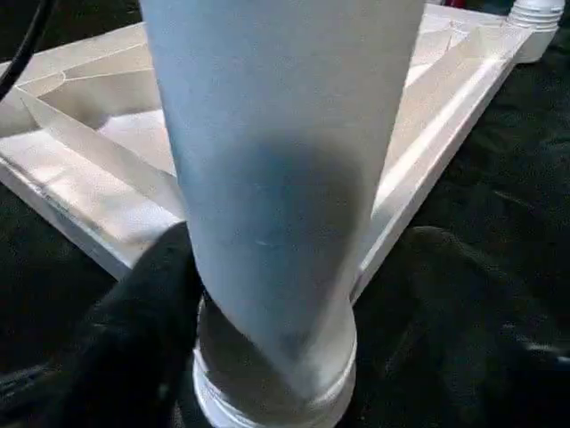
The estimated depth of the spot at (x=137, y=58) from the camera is twelve inches.
